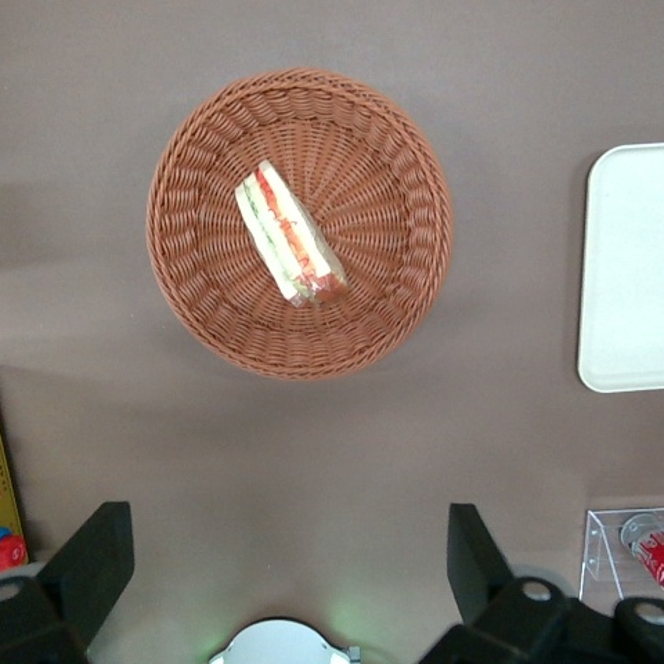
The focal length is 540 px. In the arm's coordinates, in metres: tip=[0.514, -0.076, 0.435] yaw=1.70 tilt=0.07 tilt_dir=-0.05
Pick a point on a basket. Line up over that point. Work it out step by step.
Basket: pixel (199, 166)
Going straight down, the gripper lands at: (325, 293)
Error right in the picture ≈ -0.121 m
Error up in the picture ≈ 0.131 m
Picture right, in the arm's axes = (cos(yaw), sin(yaw)) = (cos(1.70), sin(1.70)) = (-0.129, 0.992)
Picture up, in the arm's axes = (-sin(yaw), cos(yaw)) = (-0.992, -0.129)
Move = error right × picture right + error up × picture up = -0.121 × (-0.129, 0.992) + 0.131 × (-0.992, -0.129) = (-0.114, -0.137) m
Goal = tip + move = (0.514, -0.076) + (-0.114, -0.137) = (0.400, -0.213) m
Distance to move = √((-0.114)² + (-0.137)²) = 0.178 m
Lined up to begin with (within 0.02 m)? 0.178 ≥ 0.02, so no
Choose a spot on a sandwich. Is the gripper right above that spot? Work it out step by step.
Sandwich: pixel (289, 235)
Going straight down, the gripper lands at: (325, 293)
Error right in the picture ≈ -0.029 m
Error up in the picture ≈ 0.066 m
Picture right, in the arm's axes = (cos(yaw), sin(yaw)) = (cos(1.70), sin(1.70)) = (-0.129, 0.992)
Picture up, in the arm's axes = (-sin(yaw), cos(yaw)) = (-0.992, -0.129)
Move = error right × picture right + error up × picture up = -0.029 × (-0.129, 0.992) + 0.066 × (-0.992, -0.129) = (-0.062, -0.037) m
Goal = tip + move = (0.514, -0.076) + (-0.062, -0.037) = (0.452, -0.113) m
Distance to move = √((-0.062)² + (-0.037)²) = 0.072 m
Lined up (within 0.02 m)? 0.072 ≥ 0.02, so no
